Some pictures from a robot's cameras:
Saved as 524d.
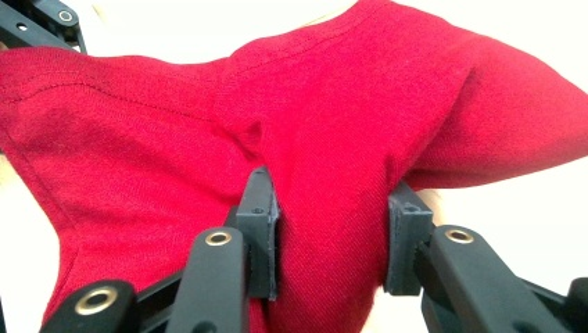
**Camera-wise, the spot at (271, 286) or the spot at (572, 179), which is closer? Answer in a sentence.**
The closer one is the spot at (271, 286).

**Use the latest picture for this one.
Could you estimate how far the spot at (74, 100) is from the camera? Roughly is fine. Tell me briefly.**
10 cm, roughly.

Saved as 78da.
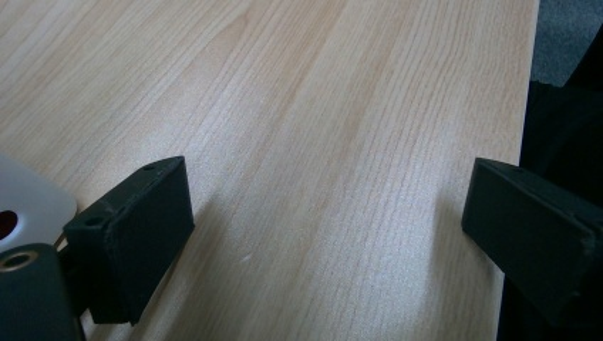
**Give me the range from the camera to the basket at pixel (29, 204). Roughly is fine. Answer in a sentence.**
That's 8 cm.

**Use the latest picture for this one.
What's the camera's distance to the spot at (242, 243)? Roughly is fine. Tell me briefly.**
10 cm or so.

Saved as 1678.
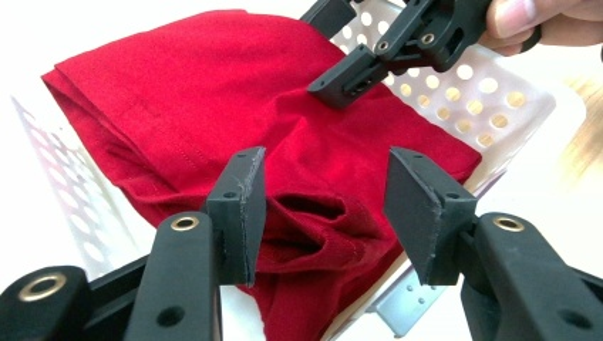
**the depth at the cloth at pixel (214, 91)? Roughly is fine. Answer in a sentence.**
I'd say 19 cm.

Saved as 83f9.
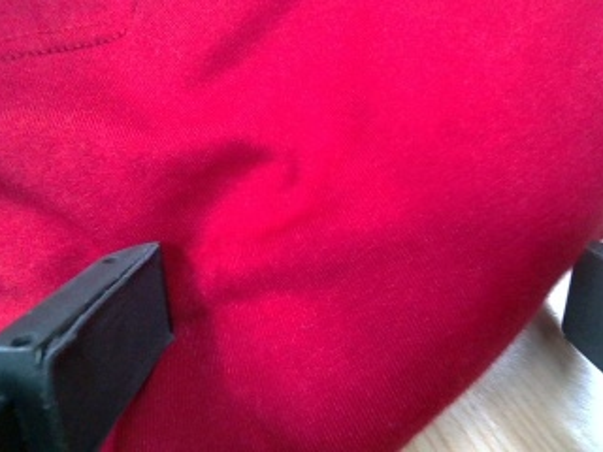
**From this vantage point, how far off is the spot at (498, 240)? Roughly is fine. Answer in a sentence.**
It's roughly 8 cm from the lens.

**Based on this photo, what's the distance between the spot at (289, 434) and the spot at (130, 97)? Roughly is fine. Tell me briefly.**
Straight line: 9 cm.

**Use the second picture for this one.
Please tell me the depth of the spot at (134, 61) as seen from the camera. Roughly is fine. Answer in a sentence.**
I'd estimate 13 cm.

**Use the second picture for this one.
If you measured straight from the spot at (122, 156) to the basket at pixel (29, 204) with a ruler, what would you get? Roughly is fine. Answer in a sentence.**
I get 3 cm.

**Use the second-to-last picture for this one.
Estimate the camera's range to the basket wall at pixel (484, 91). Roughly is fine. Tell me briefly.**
About 17 cm from the camera.

